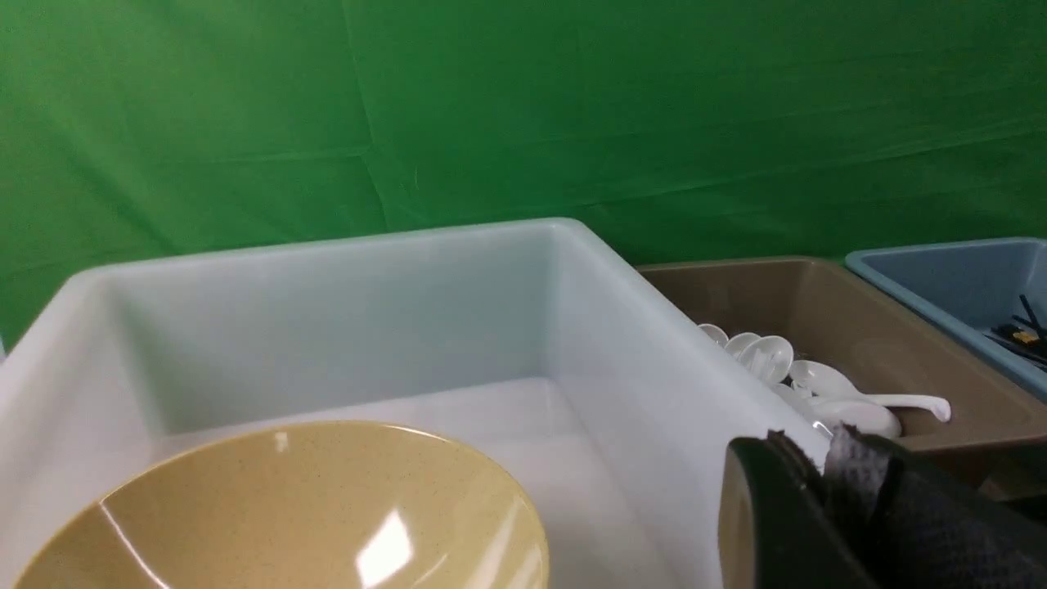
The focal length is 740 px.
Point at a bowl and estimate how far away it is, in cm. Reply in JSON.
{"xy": [332, 504], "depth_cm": 40.9}
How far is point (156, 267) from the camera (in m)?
0.57
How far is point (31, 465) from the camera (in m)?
0.40
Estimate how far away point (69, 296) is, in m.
0.53
